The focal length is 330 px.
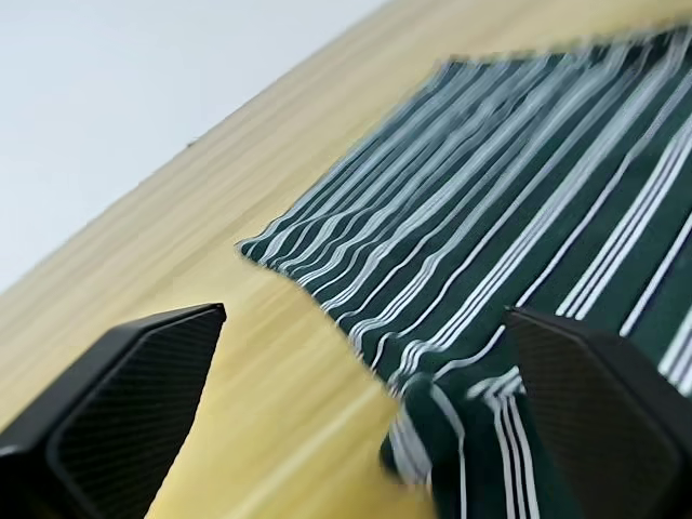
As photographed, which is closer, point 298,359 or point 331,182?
point 298,359

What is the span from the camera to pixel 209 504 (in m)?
0.161

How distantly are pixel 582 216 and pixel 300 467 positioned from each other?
0.608 feet

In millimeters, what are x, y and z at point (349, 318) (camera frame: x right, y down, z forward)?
(-1, 22, 190)

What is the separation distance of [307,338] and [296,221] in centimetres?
13.5

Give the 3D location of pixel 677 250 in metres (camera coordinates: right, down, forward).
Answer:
(0.136, -0.012, 0.135)

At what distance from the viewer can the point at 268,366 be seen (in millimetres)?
201

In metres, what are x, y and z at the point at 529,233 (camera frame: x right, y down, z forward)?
(0.095, -0.025, 0.174)

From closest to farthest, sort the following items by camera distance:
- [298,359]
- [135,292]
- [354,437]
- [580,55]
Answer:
[354,437]
[298,359]
[580,55]
[135,292]

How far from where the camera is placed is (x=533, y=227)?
176 mm

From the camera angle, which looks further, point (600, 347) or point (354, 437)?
point (354, 437)

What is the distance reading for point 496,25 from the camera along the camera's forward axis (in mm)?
383

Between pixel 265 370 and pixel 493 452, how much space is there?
5.22 inches

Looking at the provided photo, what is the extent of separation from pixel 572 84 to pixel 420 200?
0.143 metres

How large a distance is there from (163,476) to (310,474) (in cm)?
9.5

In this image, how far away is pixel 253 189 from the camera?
0.396 meters

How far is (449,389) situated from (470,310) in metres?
0.045

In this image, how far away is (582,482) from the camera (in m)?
0.062

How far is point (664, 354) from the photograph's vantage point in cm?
11.4

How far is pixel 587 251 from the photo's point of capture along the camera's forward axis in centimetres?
15.3

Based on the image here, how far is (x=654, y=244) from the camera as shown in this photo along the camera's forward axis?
0.141 metres

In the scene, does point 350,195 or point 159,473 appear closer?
point 159,473

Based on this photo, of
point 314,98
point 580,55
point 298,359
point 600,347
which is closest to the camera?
point 600,347
